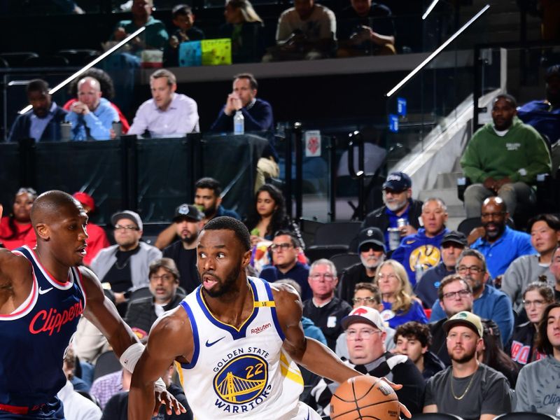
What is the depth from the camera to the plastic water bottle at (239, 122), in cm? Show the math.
Edge pixels: (238, 110), (239, 134)
True size across the line of sight: about 27.8 cm
Size in the image = sqrt((239 - 238)^2 + (134 - 110)^2) = 24 px
Focal length: about 1100 px
Depth = focal length * true size / size in the image = 1100 * 27.8 / 24 = 1274.2 cm
